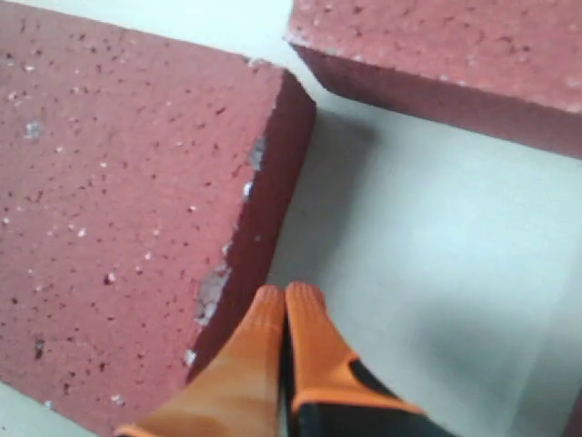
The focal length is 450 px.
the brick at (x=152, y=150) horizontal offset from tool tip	4.1 centimetres left
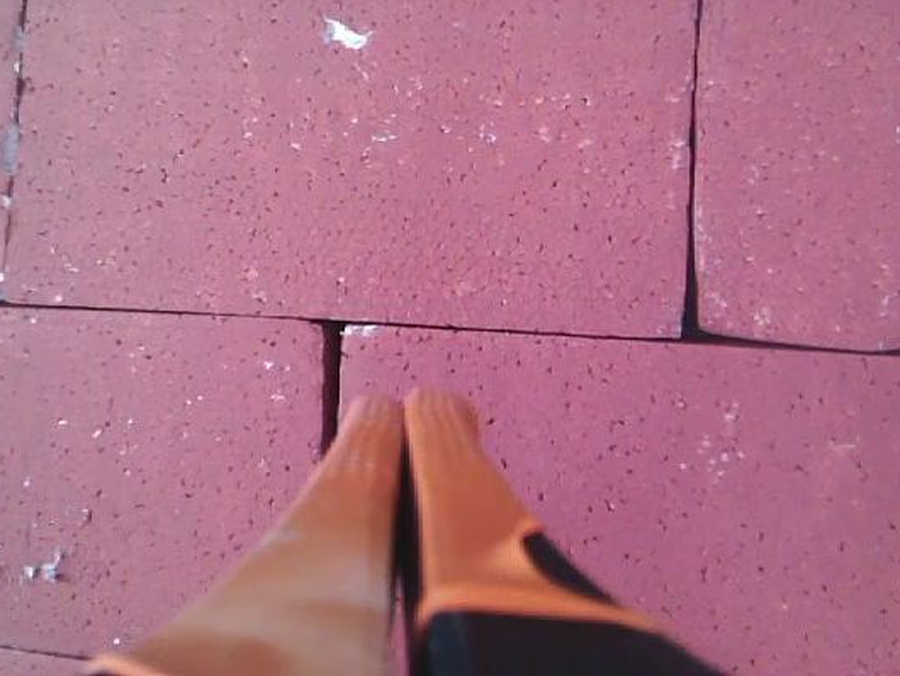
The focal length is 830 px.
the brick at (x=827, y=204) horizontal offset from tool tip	13.1 centimetres right
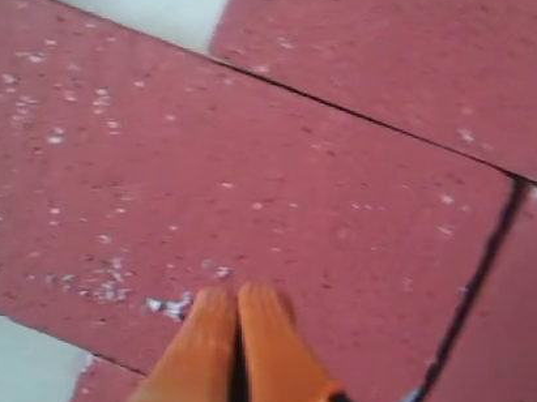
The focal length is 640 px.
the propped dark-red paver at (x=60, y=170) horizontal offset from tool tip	6.7 centimetres left
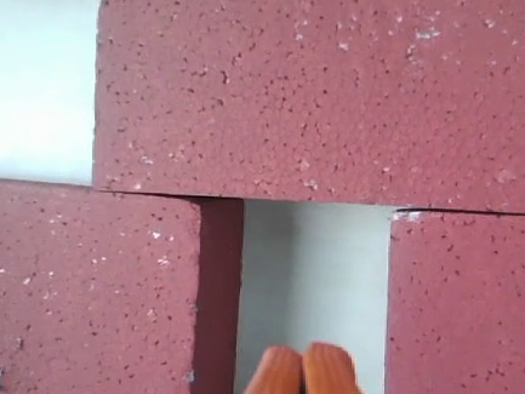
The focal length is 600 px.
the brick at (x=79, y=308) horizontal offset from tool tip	9.8 centimetres left
